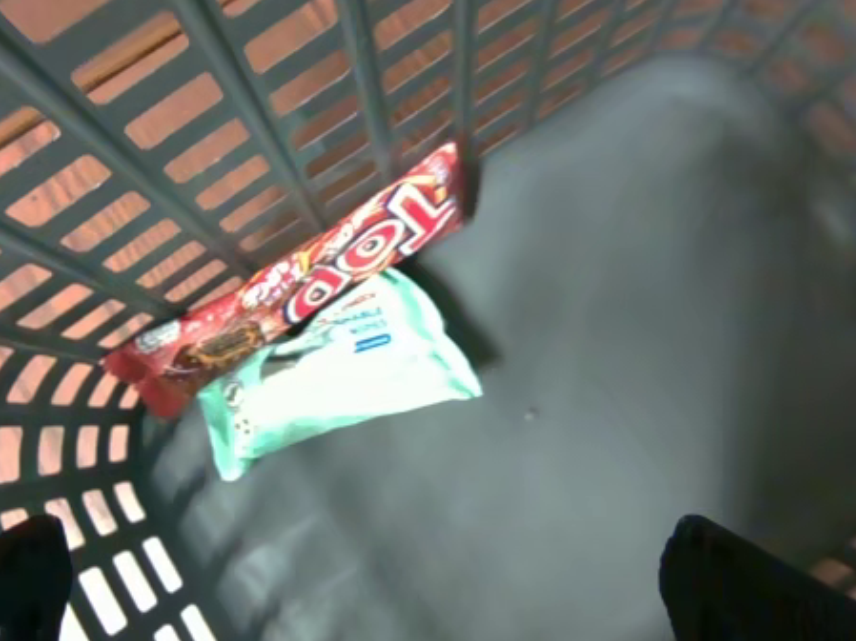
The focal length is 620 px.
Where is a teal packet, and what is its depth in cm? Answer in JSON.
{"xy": [370, 363], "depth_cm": 26.6}
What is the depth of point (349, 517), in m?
0.29
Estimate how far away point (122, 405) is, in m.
0.28
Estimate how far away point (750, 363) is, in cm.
28.2
